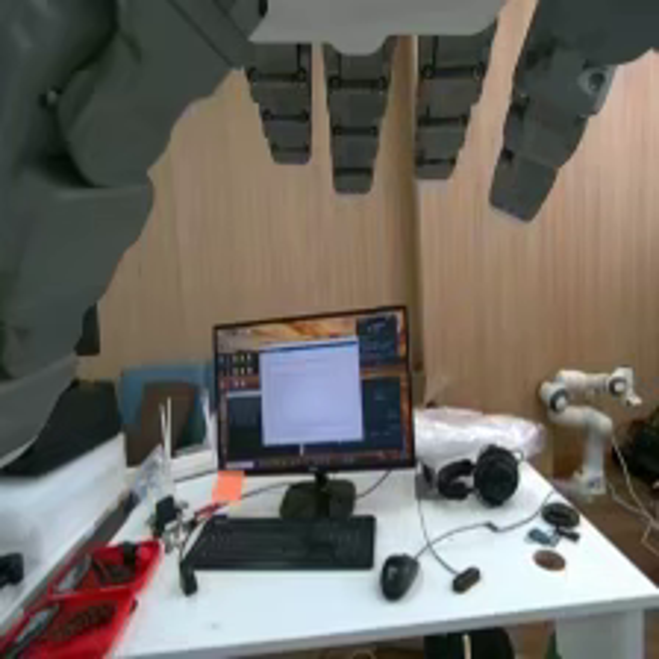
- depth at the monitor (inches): 43
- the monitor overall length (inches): 21
